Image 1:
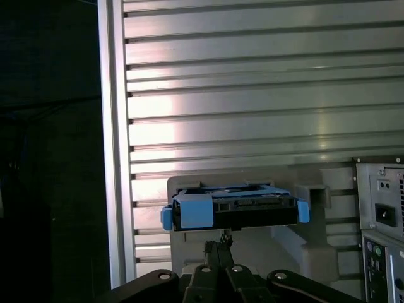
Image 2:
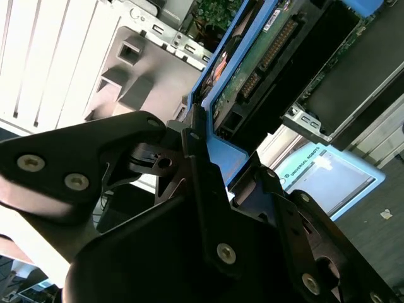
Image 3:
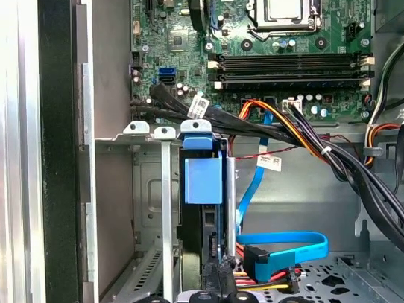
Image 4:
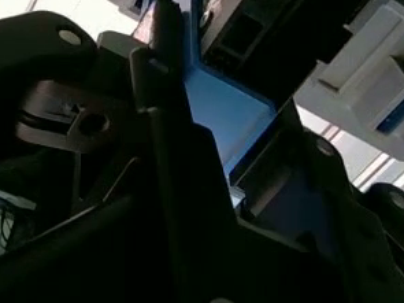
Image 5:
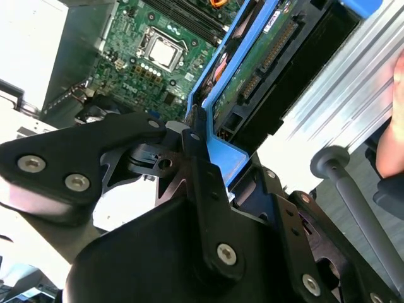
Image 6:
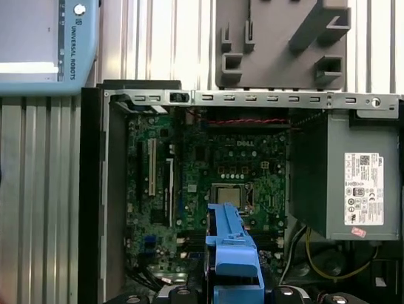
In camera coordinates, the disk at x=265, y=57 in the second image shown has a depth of 12.1 cm.
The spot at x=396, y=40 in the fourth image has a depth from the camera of 26.3 cm.
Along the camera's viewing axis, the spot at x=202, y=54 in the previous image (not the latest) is 40.6 cm out.
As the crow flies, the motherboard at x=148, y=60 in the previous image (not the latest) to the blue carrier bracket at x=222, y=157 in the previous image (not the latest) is 33.1 cm.
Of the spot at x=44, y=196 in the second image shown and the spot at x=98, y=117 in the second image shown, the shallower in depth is the spot at x=44, y=196 in the second image shown.
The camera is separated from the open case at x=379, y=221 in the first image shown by 32.0 cm.
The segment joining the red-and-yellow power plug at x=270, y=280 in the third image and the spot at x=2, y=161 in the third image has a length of 32.5 cm.
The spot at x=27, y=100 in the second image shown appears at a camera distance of 47.9 cm.
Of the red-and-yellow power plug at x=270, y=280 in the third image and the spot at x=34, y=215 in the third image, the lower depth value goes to the red-and-yellow power plug at x=270, y=280 in the third image.
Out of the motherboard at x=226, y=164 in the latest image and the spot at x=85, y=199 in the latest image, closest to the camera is the spot at x=85, y=199 in the latest image.
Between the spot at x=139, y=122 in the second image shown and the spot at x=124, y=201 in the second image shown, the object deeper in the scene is the spot at x=124, y=201 in the second image shown.
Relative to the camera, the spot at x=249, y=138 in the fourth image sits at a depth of 13.0 cm.
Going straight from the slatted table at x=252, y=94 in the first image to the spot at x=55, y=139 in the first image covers 113.1 cm.
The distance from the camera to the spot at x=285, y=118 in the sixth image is 31.4 cm.
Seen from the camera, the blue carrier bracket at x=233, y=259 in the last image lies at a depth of 12.9 cm.
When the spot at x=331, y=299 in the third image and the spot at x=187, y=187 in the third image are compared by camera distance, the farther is the spot at x=331, y=299 in the third image.
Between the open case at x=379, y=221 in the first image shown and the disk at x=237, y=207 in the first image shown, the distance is 23.7 cm.
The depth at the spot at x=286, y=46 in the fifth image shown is 11.5 cm.
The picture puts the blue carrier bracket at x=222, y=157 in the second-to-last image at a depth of 13.4 cm.
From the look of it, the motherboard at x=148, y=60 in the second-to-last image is 41.2 cm from the camera.
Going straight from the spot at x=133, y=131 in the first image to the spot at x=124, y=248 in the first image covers 16.7 cm.
